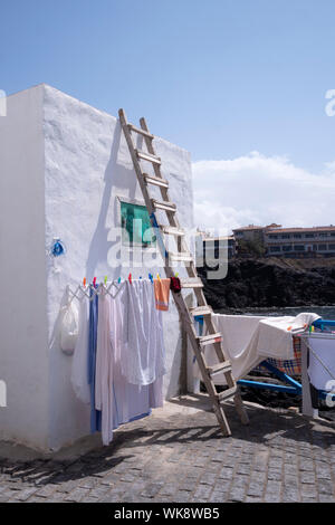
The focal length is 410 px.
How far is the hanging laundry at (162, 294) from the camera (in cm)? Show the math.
Opposite edges: (161, 278), (161, 311)
Physical size ≈ 37.5 cm
Size in pixels = 311 - 278 = 33 px
Depth = focal length * physical size / size in pixels = 410 * 37.5 / 33 = 465.9 cm
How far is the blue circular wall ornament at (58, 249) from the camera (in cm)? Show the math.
Opposite edges: (57, 238), (57, 257)
Physical size ≈ 20.3 cm
Size in pixels = 257 - 238 = 19 px
Depth = focal length * physical size / size in pixels = 410 * 20.3 / 19 = 438.1 cm
